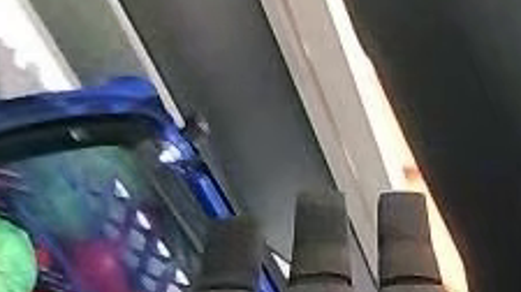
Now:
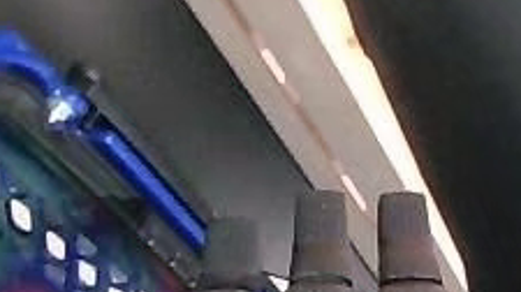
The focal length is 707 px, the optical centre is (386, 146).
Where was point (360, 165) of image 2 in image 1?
hidden
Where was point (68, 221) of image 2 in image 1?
[152, 228]
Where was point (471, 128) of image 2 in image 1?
on the gripper
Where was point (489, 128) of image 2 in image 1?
on the gripper
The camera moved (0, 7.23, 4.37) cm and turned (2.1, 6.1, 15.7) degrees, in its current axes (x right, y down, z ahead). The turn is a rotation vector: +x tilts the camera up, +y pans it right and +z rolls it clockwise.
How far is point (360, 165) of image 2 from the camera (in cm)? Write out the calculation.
In image 1: hidden, so can't triangulate
Estimated depth ≈ 34.3 cm
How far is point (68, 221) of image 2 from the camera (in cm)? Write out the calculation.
In image 1: (152, 228)
Lens distortion: small
Corrected for the turn = (152, 228) rotated by (-2.1, -6.1, -15.7) degrees = (101, 332)
Disparity in y = 332 - 221 = 111 px
Pixels from centre = 332 - 146 = 186 px
Depth = (focal length * move down - pixels from centre * move ahead) / disparity = (707 * 7.23 - 186 * 4.37) / 111 = (5111.61 - 812.82) / 111 = 4298.79 / 111 = 38.7 cm
